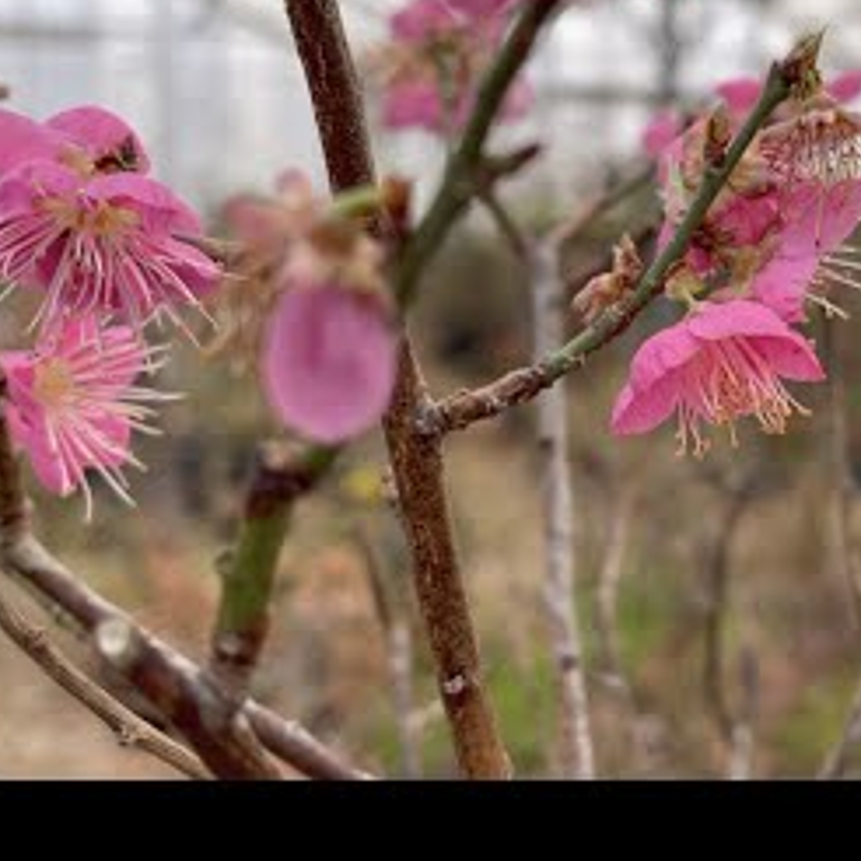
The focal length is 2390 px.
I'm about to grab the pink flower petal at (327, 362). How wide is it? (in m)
0.012
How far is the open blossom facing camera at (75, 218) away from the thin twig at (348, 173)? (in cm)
3.7
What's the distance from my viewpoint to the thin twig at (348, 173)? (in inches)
9.1
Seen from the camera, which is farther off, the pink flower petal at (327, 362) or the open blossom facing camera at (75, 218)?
open blossom facing camera
